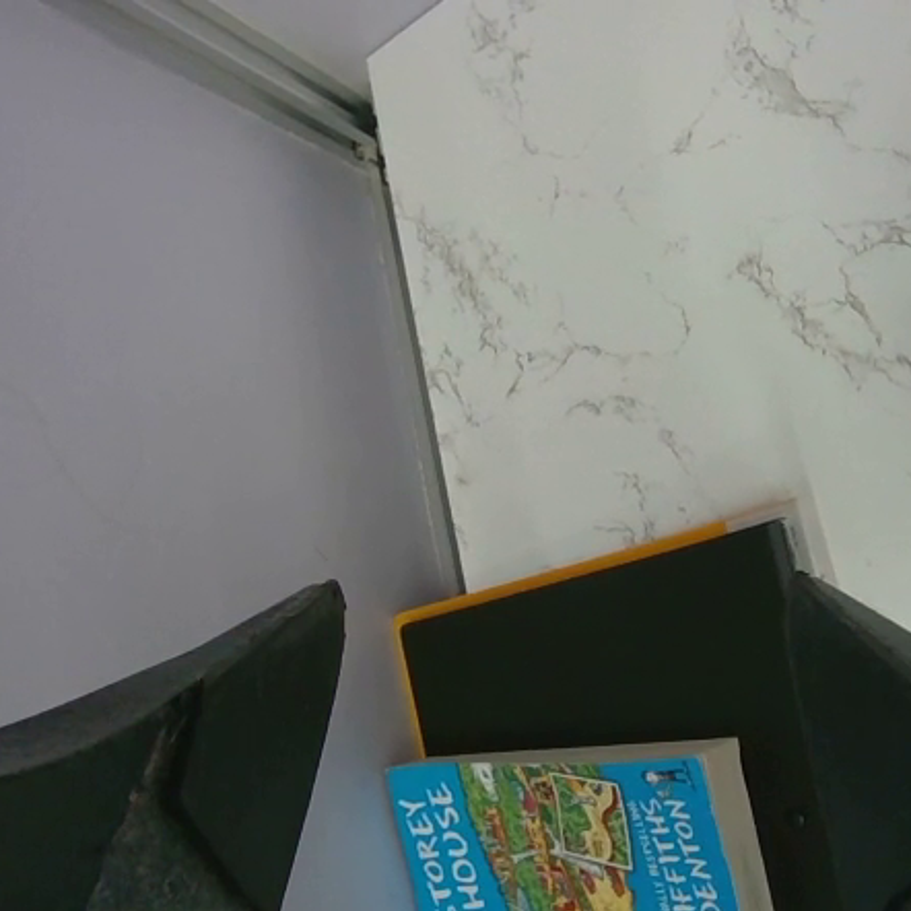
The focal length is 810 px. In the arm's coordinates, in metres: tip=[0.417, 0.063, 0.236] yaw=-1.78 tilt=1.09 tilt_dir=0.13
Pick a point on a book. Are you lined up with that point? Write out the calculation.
Book: pixel (569, 866)
Where the gripper would land, going straight down: (855, 589)
Gap right in the image ≈ -0.120 m
Gap up in the image ≈ -0.120 m
Image right, in the arm's axes = (cos(yaw), sin(yaw)) = (cos(-1.78), sin(-1.78)) = (-0.208, -0.978)
Image up, in the arm's axes = (-sin(yaw), cos(yaw)) = (0.978, -0.208)
Move = gap right × image right + gap up × image up = -0.120 × (-0.208, -0.978) + (-0.120) × (0.978, -0.208) = (-0.092, 0.142) m
Goal = tip + move = (0.417, 0.063) + (-0.092, 0.142) = (0.325, 0.205) m
Length of the move = √((-0.092)² + 0.142²) = 0.169 m
Lined up (within 0.02 m)? 0.169 ≥ 0.02, so no
